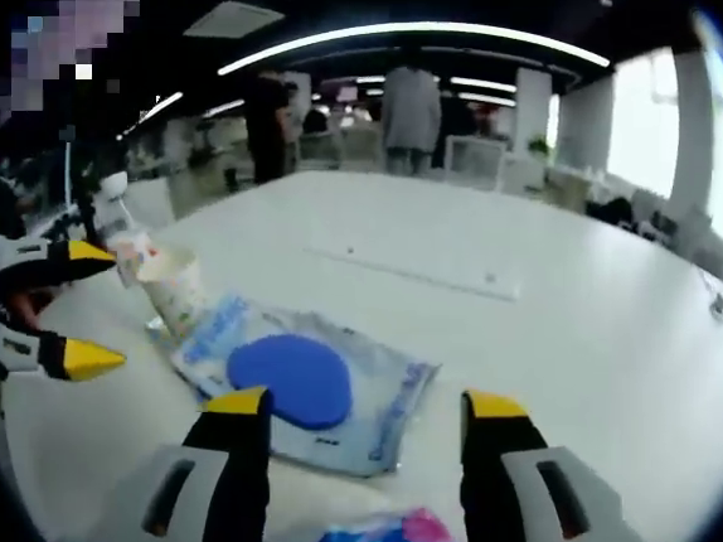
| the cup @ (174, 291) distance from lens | 19.4 centimetres |
